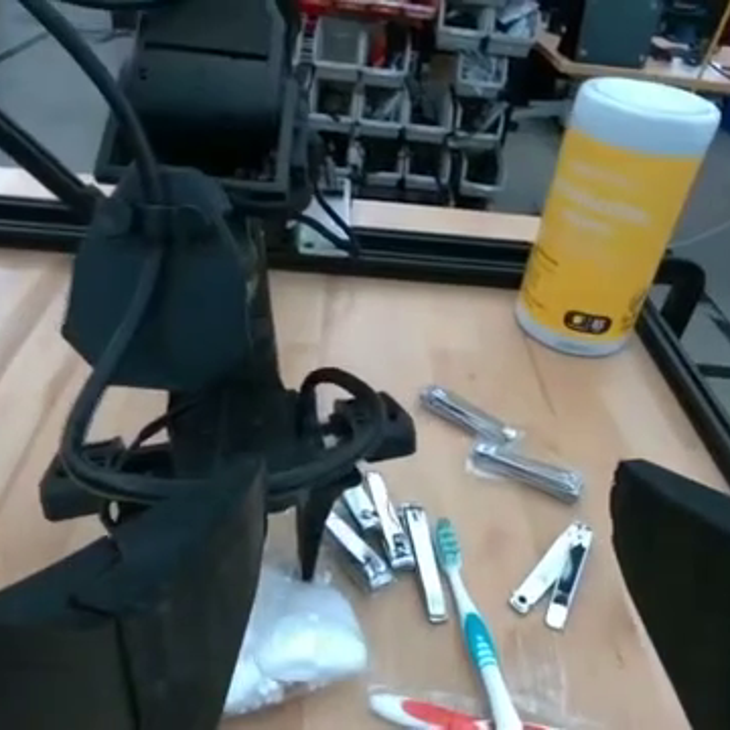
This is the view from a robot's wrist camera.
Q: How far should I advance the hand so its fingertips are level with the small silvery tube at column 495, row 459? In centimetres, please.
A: 32 centimetres
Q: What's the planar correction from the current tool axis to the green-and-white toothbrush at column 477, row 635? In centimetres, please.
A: right by 5 centimetres and down by 20 centimetres
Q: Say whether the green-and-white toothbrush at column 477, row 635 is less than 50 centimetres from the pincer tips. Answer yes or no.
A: yes
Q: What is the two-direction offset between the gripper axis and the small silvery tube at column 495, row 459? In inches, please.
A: right by 3 inches and down by 7 inches
